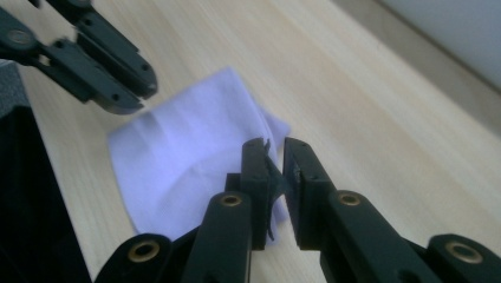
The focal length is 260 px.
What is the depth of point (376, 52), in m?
0.19
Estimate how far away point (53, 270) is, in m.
0.20
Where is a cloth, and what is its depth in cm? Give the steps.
Position in the image: (176, 147)
Edge pixels: (123, 197), (268, 113)
Size in pixels = sqrt((268 - 123)^2 + (197 - 113)^2) = 168 px
Real size: about 9.8 cm
Distance = focal length * real size / size in pixels = 260 * 9.8 / 168 = 15.2 cm
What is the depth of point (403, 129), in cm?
16.1
